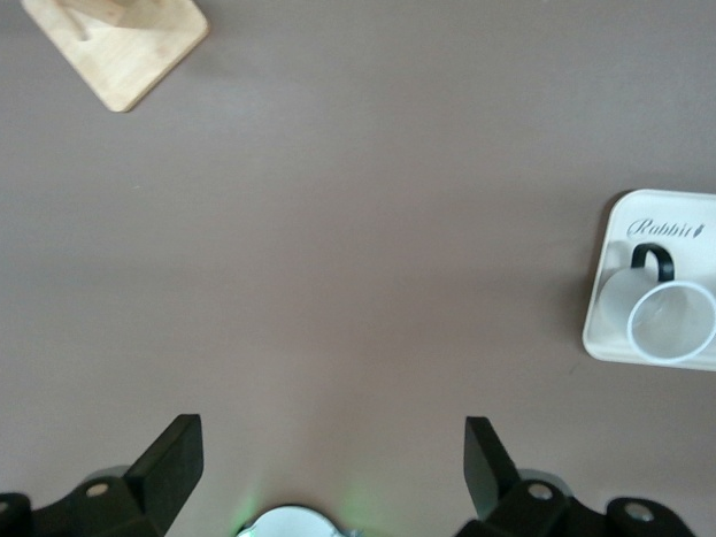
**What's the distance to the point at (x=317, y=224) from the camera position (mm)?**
569

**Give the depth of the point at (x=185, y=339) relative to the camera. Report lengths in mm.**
628

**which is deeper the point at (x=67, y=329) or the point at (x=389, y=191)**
point at (x=67, y=329)

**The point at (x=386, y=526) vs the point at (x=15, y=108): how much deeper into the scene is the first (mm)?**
130

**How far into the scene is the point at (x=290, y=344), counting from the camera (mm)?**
618

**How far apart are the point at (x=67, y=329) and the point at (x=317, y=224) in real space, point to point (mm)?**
401

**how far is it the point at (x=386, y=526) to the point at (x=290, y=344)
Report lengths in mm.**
336

